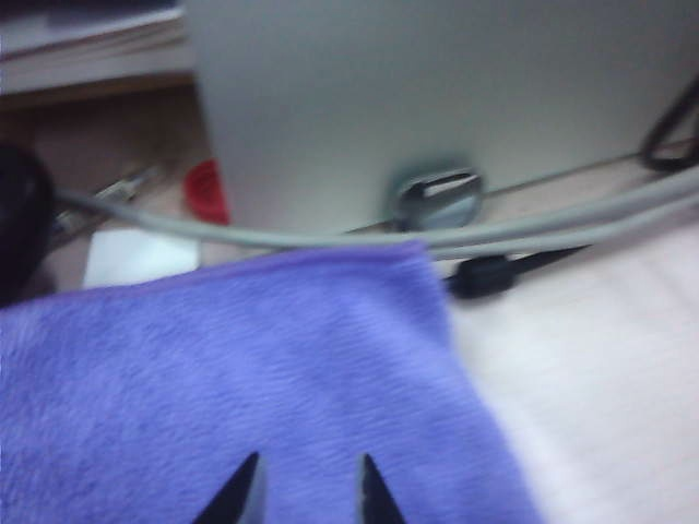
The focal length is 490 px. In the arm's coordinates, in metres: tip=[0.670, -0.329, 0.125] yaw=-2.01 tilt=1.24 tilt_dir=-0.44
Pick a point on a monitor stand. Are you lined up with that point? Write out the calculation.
Monitor stand: at (437, 109)
Going straight down, the gripper lands at: (316, 519)
Gap right in the picture: about 0.035 m
Gap up in the picture: about 0.125 m
Picture right, in the arm's axes = (cos(yaw), sin(yaw)) = (cos(-2.01), sin(-2.01)) = (-0.425, -0.905)
Picture up, in the arm's axes = (-sin(yaw), cos(yaw)) = (0.905, -0.425)
Move = gap right * picture right + gap up * picture up = 0.035 * (-0.425, -0.905) + 0.125 * (0.905, -0.425) = (0.098, -0.085) m
Goal = tip + move = (0.670, -0.329) + (0.098, -0.085) = (0.768, -0.414) m
Length of the move = sqrt(0.098^2 + (-0.085)^2) = 0.130 m
Lined up (within 0.02 m)? 0.130 >= 0.02, so no
